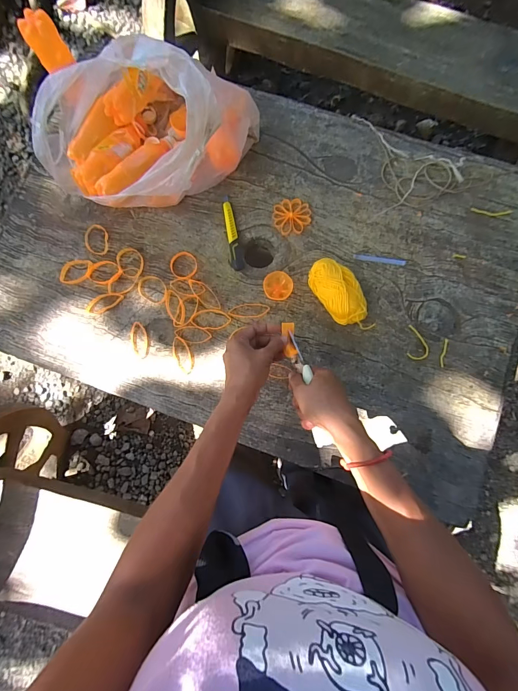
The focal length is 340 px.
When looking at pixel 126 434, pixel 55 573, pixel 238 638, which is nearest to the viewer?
pixel 238 638

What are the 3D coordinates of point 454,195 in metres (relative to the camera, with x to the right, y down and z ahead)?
(0.338, -0.262, 0.582)

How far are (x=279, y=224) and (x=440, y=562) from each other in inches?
19.84

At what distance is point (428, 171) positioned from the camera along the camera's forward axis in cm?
58.4

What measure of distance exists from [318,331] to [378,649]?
41.7cm

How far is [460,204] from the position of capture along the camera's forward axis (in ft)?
1.913

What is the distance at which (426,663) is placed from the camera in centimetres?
20.1

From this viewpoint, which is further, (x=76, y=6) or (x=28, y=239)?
(x=76, y=6)

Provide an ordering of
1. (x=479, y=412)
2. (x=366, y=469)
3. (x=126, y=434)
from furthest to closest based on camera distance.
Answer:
1. (x=126, y=434)
2. (x=479, y=412)
3. (x=366, y=469)

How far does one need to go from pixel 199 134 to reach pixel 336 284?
291mm

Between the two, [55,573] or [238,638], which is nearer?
[238,638]

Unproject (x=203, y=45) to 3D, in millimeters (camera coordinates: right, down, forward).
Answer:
(-168, -911, 982)

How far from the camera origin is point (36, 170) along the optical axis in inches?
23.77

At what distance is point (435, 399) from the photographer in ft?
1.820

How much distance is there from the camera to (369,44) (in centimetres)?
86.5

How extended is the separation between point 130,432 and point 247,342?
3.334ft

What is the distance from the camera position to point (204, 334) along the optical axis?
0.571 meters

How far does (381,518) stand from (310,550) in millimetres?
81

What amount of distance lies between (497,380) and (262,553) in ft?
1.513

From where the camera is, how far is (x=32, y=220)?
0.597 m

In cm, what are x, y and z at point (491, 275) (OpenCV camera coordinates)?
(39.1, -11.9, 57.3)

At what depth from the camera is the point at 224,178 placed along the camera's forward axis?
593 millimetres

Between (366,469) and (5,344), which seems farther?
(5,344)
